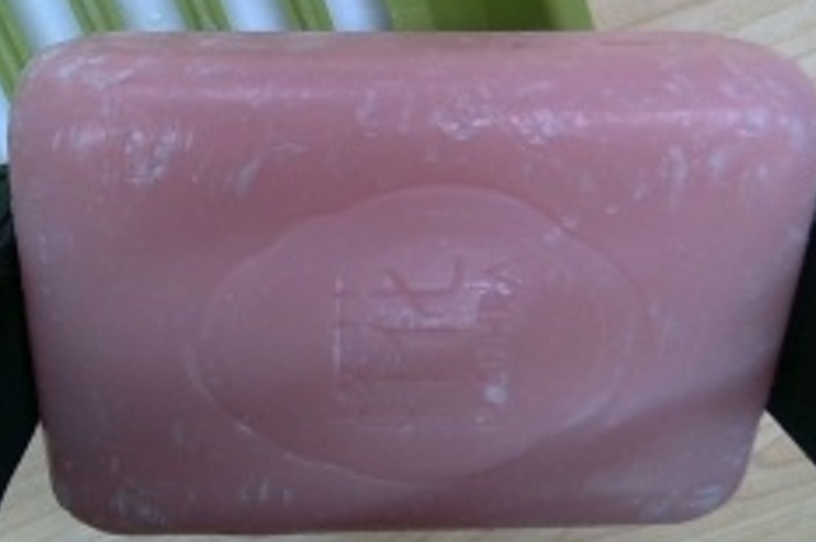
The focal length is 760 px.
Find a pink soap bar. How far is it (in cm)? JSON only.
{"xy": [411, 257], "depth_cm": 6.8}
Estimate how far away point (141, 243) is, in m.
0.068
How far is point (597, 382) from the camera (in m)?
0.072
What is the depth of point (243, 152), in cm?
6.5
